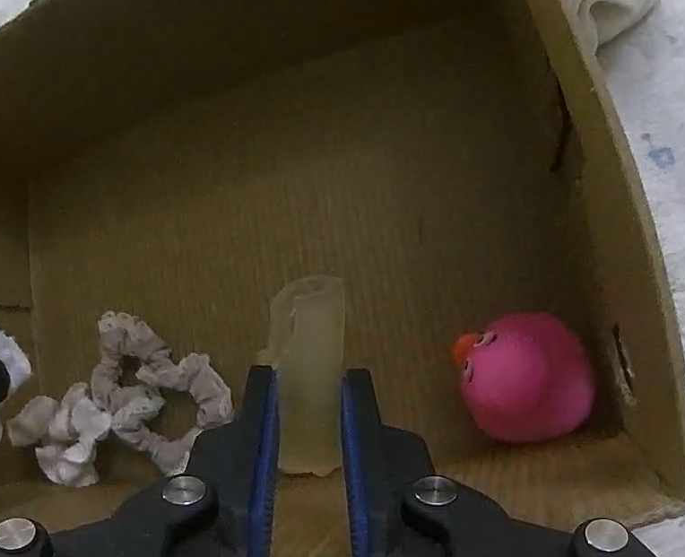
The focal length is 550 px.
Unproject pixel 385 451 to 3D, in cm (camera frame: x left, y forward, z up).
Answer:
(-0.8, 9.3, -3.0)

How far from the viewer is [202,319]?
0.236 m

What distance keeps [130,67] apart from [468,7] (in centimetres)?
14.5

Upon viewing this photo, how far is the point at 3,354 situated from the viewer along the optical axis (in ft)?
0.581

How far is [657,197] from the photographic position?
0.649ft

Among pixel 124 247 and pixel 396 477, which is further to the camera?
pixel 124 247

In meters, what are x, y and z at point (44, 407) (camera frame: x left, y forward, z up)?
(0.140, 0.229, -0.063)

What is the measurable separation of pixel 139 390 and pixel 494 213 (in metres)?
0.168

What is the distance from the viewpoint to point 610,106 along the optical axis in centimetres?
9.9

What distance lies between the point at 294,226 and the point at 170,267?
6.4cm

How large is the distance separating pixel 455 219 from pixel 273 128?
0.090m

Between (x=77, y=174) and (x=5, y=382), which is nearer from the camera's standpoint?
(x=5, y=382)

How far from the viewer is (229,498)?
81mm

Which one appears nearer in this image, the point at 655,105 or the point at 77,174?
the point at 655,105

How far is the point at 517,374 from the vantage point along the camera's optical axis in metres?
0.158

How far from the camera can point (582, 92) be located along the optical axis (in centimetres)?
11.1

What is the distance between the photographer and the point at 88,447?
0.215 m

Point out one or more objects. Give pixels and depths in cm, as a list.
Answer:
- pink rubber duck [529,379]: 15.8 cm
- open cardboard box [605,128]: 10.2 cm
